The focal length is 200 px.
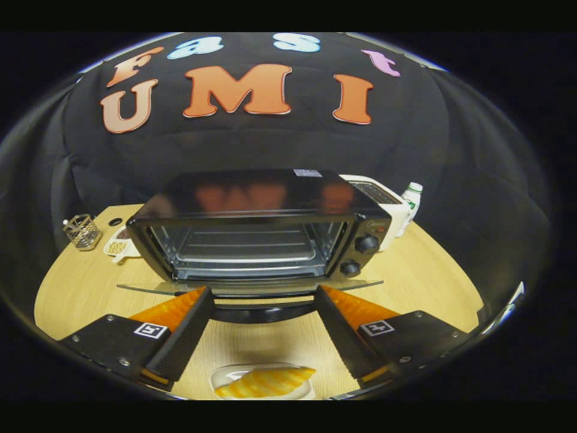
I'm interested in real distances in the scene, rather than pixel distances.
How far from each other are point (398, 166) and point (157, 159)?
3.190ft

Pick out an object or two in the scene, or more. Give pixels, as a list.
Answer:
- wooden worktop (72,288)
- small clear plate (221,376)

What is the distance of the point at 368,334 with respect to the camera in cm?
7.2

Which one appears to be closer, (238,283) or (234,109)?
(238,283)

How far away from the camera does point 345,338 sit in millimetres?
85

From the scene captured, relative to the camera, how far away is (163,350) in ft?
0.175

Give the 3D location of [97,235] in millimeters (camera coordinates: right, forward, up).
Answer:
(-569, 377, -58)

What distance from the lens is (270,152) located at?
2.122 feet

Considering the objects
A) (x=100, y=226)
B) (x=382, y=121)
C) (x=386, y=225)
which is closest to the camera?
(x=386, y=225)

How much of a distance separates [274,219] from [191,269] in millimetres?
207

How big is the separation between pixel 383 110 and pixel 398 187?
0.404 m

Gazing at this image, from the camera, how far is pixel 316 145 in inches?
25.67

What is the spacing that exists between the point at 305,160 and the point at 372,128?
1.016ft

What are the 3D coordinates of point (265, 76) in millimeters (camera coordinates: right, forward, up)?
(-51, 473, 516)

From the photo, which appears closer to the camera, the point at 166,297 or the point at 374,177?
the point at 166,297

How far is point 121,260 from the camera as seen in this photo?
13.59 inches

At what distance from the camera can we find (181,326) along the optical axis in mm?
79

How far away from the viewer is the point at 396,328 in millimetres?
72
